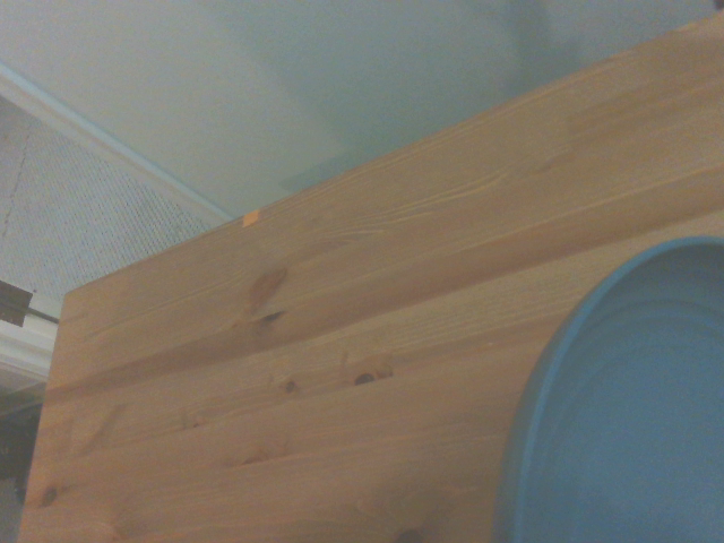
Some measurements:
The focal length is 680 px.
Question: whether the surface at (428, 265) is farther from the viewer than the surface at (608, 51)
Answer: No

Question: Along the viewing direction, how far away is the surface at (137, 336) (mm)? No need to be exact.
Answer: 764

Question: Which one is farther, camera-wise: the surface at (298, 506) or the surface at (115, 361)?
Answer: surface at (115, 361)

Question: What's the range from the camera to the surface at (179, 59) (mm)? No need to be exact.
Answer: 946

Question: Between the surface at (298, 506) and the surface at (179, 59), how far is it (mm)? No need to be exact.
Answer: 651

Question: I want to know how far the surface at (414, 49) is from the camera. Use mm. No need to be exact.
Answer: 934

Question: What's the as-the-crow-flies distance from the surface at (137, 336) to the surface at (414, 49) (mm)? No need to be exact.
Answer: 521

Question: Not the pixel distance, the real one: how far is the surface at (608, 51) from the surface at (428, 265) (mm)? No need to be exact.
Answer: 543

